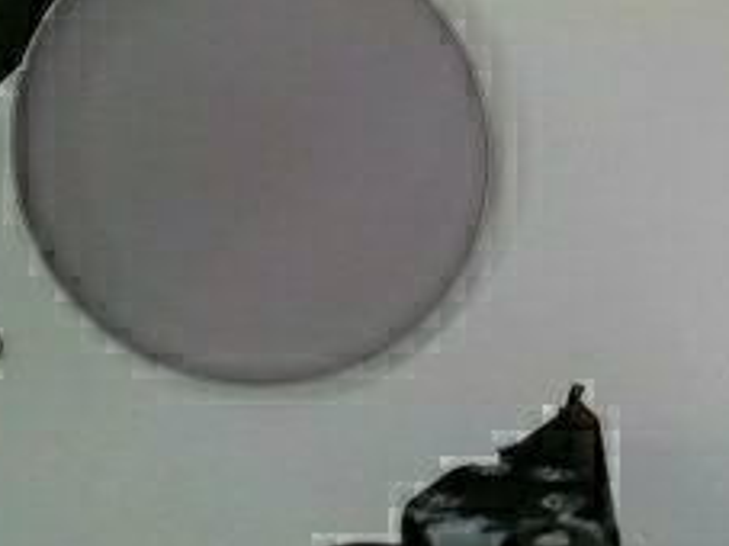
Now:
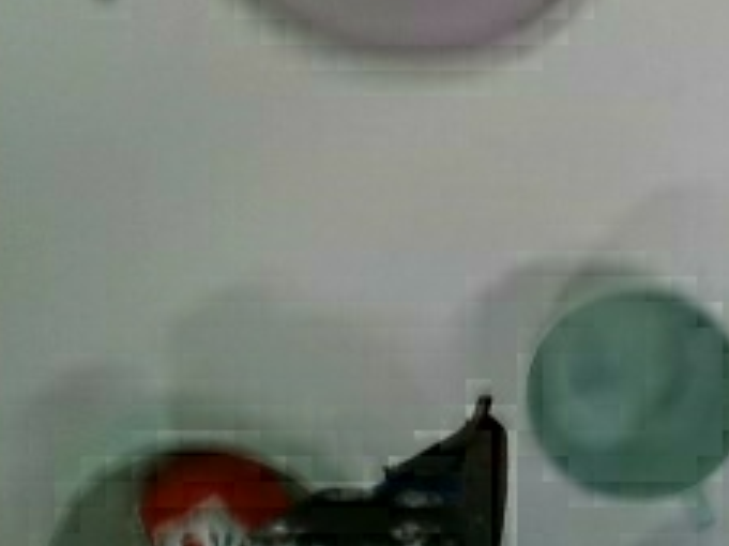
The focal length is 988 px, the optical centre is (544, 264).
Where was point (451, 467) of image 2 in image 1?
on the gripper
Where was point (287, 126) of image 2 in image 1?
out of view
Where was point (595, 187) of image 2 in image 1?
out of view
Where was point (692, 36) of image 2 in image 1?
out of view
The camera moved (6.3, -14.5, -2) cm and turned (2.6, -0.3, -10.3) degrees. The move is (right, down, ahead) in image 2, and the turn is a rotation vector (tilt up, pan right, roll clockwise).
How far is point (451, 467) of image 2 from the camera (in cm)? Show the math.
Match in image 1: it moves with the camera, so can't triangulate
Estimated depth ≈ 13.4 cm
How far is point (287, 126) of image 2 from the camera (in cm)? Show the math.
Match in image 1: out of view, so can't triangulate
Estimated depth ≈ 54.9 cm
